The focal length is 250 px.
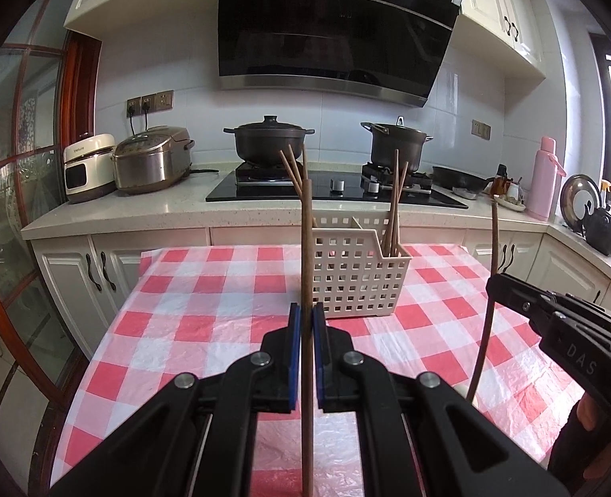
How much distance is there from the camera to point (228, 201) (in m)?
0.575

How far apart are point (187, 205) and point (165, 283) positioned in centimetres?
21.7

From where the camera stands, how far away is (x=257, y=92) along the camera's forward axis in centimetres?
90.1

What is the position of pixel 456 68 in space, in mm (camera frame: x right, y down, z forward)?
(836, -1002, 900)

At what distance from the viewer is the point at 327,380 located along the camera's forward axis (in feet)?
0.226

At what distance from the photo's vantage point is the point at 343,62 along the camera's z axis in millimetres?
757

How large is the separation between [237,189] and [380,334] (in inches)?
21.15

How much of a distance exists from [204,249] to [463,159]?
1398 millimetres

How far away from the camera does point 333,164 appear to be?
1.085m

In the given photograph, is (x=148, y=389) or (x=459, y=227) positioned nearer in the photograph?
(x=148, y=389)

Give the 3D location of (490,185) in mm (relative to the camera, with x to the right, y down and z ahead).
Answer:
(974, -337, 1002)

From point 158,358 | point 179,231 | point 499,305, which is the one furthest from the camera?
point 179,231

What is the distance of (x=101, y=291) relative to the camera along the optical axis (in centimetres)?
57.6

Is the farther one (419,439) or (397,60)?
(397,60)

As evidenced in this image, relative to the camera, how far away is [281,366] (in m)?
0.074

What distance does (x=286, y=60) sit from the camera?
74.0 centimetres

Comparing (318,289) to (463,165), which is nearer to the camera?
(318,289)

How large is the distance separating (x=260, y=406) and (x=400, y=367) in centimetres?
27.6

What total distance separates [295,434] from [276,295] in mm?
243

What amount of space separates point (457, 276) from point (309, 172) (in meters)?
0.682

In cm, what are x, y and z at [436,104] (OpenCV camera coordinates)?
(68.2, -75.9, 99.8)

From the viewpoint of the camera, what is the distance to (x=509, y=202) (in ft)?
2.624

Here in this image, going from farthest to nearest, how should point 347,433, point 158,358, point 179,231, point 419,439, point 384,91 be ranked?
1. point 384,91
2. point 179,231
3. point 158,358
4. point 347,433
5. point 419,439
